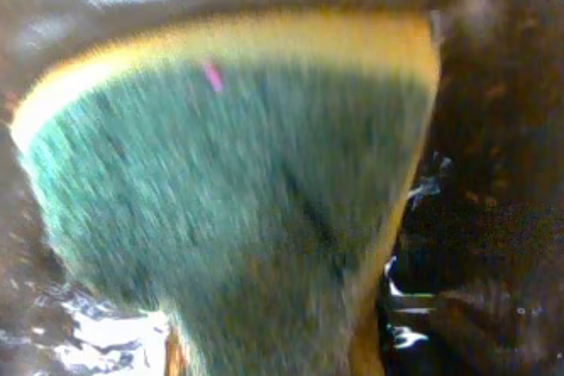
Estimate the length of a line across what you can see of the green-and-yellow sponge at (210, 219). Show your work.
True size ≈ 5.3 cm
Opposite edges: (44, 219), (398, 219)
Size in the image = 398 - 44 = 354 px
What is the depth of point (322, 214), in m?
0.07
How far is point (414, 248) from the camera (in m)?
0.09
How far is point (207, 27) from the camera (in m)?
0.08
